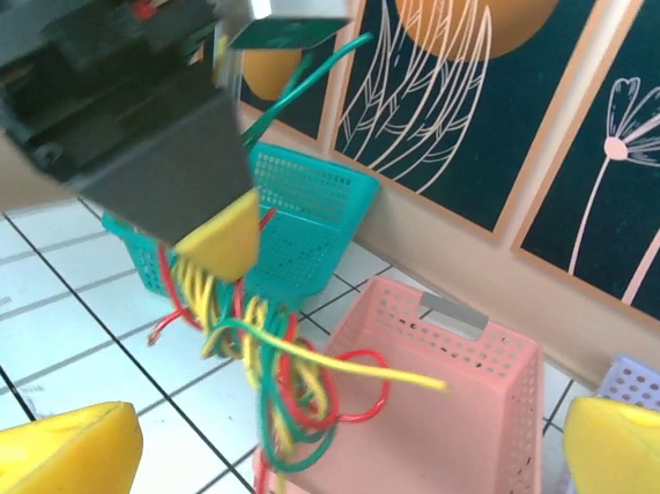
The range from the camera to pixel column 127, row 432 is 9.0 cm.
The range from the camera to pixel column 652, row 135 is 48.7 cm.
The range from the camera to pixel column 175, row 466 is 39.6 cm.
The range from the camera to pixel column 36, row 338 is 48.2 cm.
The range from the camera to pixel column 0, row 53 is 10.8 cm.
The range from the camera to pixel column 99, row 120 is 13.9 cm.
